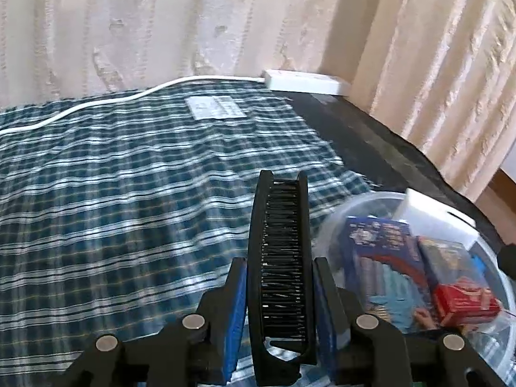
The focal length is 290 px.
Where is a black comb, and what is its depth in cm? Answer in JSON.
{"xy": [280, 285], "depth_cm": 10.7}
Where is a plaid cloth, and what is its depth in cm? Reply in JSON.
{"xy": [91, 224], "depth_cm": 23.1}
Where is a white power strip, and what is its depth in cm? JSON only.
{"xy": [277, 80], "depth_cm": 52.8}
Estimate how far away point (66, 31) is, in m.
0.302
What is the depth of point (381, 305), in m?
0.173
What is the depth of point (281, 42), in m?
0.504
